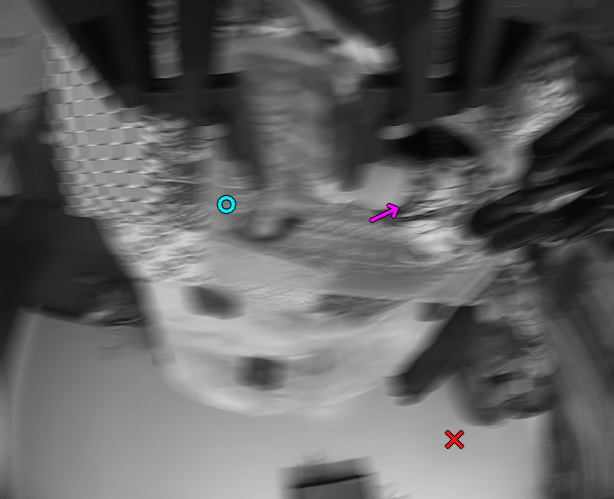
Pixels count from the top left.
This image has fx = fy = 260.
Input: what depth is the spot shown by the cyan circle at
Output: 9.1 inches
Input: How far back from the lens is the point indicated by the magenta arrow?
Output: 6.3 inches
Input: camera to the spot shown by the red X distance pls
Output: 45.1 inches
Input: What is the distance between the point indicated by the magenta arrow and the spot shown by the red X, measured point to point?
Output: 71.0 inches
